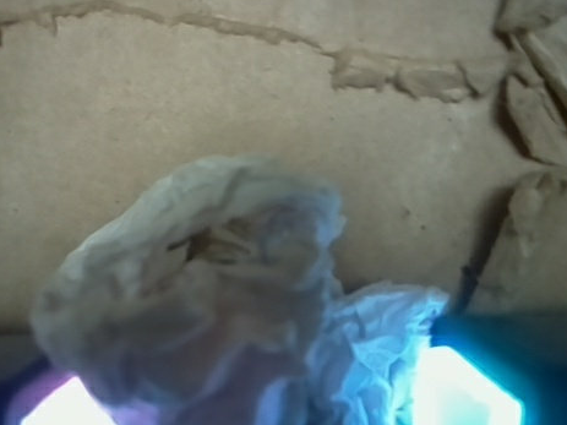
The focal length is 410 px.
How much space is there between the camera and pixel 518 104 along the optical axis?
0.064m

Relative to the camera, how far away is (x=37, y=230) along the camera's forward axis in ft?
0.203

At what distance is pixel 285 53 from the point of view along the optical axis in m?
0.062

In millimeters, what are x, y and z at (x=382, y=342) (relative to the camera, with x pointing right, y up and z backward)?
(16, -21, -65)

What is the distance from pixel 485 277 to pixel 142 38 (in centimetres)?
6.7

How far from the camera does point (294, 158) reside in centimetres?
6.4

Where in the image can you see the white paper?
[235,346]

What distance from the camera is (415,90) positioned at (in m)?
0.064

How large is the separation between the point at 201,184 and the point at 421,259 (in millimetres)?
37

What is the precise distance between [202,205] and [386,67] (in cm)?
3.5

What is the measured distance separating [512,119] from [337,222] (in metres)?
0.032

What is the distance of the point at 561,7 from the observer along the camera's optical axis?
6.2 cm

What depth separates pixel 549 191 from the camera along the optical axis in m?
0.066

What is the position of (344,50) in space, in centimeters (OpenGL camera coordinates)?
(1.0, 2.5, -6.3)

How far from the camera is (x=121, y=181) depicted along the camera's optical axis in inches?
2.46
